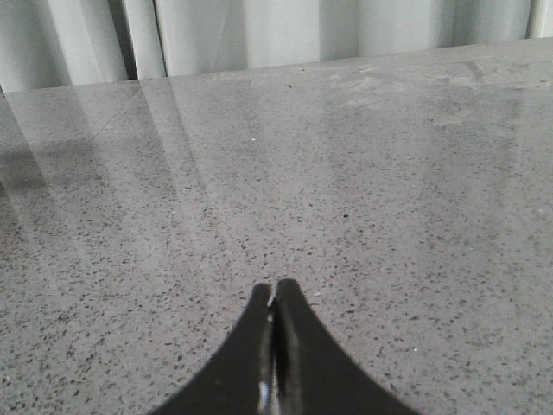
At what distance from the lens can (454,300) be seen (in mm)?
203

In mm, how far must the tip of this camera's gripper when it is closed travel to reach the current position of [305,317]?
26

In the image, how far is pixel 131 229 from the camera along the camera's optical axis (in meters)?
0.285

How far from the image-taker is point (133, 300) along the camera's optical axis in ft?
0.740

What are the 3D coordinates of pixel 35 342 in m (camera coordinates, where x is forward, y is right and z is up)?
(0.207, -0.115, -0.070)

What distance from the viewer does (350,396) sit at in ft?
0.212

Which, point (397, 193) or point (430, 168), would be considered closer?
point (397, 193)

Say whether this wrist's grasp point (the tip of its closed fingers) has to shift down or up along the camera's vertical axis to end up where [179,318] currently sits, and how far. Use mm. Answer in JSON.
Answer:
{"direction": "down", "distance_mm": 28}

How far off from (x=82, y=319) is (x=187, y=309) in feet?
0.177

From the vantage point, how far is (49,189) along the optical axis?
35.0cm

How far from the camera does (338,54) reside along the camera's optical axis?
0.642m

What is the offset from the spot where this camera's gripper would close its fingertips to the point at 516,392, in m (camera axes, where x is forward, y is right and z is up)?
(0.045, 0.088, -0.041)

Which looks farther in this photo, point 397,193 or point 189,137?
point 189,137

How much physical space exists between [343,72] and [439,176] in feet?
1.011

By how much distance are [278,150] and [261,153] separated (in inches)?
0.63

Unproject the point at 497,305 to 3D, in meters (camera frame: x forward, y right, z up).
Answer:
(0.198, 0.103, -0.050)

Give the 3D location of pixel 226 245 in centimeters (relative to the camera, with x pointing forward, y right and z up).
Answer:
(25.8, -2.8, -2.9)

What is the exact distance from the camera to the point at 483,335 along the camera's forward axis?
0.185 meters

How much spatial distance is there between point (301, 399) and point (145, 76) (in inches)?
25.42

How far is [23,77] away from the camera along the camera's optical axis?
65.5cm

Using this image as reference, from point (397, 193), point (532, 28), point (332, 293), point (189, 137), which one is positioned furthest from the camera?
point (532, 28)

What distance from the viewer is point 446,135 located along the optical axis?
363mm

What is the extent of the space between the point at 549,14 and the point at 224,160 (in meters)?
0.541

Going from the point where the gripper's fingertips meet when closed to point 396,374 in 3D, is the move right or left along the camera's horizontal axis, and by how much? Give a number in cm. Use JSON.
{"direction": "right", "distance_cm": 4.6}

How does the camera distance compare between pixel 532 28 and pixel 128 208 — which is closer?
pixel 128 208

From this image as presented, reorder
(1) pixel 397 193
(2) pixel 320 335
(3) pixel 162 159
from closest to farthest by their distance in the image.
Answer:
(2) pixel 320 335 → (1) pixel 397 193 → (3) pixel 162 159

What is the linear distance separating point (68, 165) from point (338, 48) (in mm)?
423
